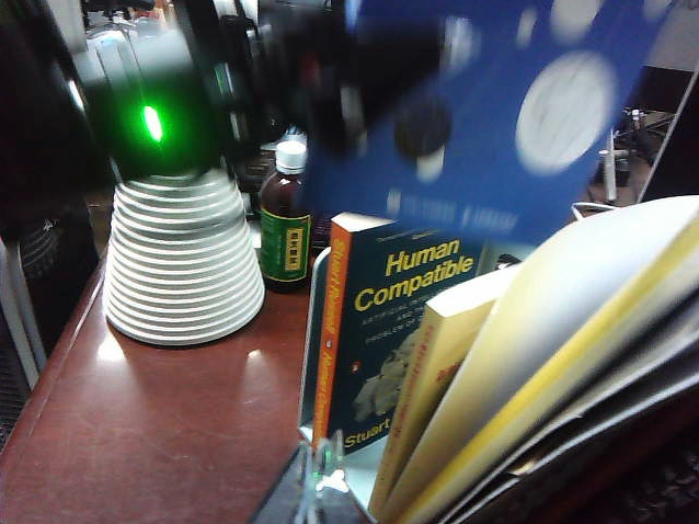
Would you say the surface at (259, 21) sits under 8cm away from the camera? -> Nope.
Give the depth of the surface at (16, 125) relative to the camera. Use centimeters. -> 16.6
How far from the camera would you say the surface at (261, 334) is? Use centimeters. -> 54.1
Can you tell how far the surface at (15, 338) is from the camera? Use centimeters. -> 50.1
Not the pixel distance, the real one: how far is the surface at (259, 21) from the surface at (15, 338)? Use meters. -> 0.466
